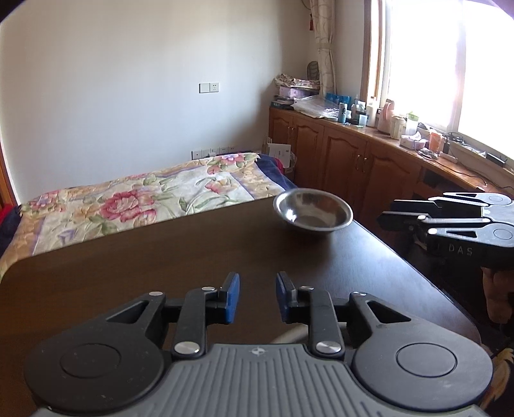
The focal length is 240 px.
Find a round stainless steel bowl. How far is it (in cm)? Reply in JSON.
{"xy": [313, 210], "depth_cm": 43.9}
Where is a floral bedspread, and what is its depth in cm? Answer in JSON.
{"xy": [57, 219], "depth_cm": 78.6}
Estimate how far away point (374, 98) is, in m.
1.516
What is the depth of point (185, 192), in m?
1.058
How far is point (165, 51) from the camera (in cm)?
141.3
